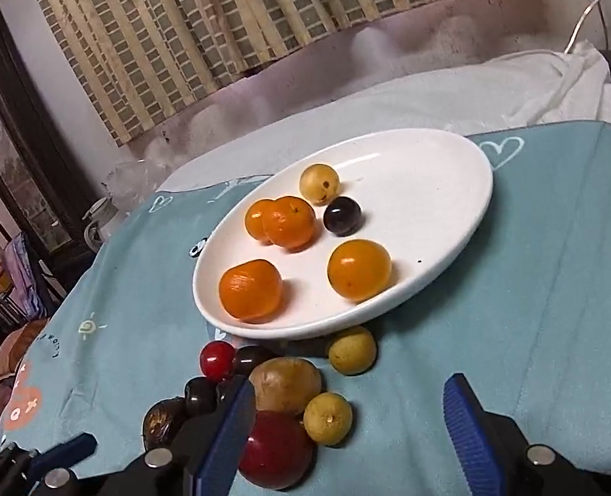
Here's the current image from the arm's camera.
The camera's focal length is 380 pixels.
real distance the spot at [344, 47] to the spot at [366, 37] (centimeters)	7.2
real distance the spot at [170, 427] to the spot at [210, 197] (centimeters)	37.2
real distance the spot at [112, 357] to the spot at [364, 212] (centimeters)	29.8
